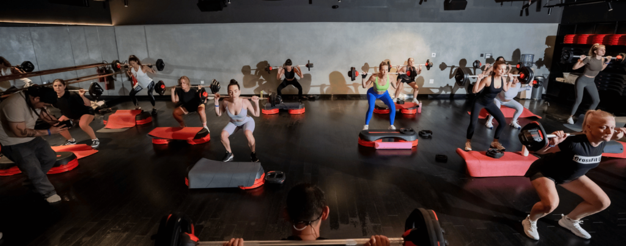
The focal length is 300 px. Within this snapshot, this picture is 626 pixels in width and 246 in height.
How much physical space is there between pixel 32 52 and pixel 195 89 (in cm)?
390

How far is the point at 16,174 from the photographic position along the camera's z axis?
12.9 feet

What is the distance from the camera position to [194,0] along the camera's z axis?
27.0 ft

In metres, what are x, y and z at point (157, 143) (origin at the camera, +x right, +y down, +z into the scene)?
(-2.57, 0.33, 5.02)

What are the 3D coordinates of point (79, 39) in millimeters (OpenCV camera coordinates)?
(-5851, -2095, 7594)

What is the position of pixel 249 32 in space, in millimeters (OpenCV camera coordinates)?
(-1778, -2535, 8445)

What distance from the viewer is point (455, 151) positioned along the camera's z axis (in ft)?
15.3

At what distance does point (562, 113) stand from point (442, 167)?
15.7ft

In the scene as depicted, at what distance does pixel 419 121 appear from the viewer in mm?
6359

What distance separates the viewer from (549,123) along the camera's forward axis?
19.9ft

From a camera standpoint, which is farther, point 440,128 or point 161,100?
point 161,100

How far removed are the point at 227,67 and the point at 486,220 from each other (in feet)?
24.9

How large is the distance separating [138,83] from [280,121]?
3.45 meters

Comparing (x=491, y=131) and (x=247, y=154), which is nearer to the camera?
(x=247, y=154)

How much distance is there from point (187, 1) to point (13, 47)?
384cm

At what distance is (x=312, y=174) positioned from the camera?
12.8ft

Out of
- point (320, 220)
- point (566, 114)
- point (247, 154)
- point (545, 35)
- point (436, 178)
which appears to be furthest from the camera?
point (545, 35)

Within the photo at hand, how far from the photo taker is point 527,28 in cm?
824

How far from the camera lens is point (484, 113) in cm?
644

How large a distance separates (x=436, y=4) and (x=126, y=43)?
28.3 ft

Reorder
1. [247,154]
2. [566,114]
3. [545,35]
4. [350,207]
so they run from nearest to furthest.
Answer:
[350,207]
[247,154]
[566,114]
[545,35]

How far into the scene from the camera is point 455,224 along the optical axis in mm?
2852
